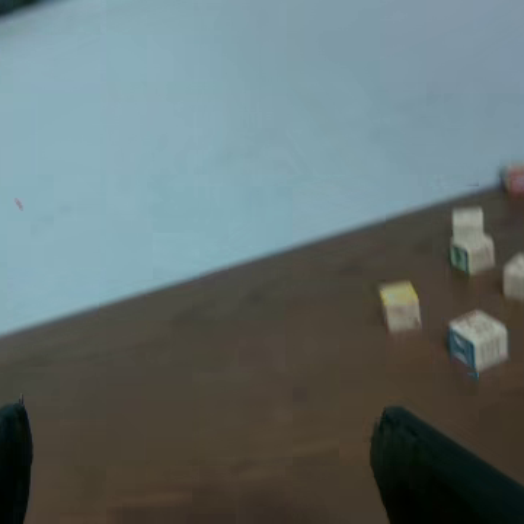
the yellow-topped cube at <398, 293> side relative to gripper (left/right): Right
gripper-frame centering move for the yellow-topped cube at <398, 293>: 18.3 centimeters right and 14.9 centimeters down
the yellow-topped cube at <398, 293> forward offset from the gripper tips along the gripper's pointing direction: 31.5 centimeters
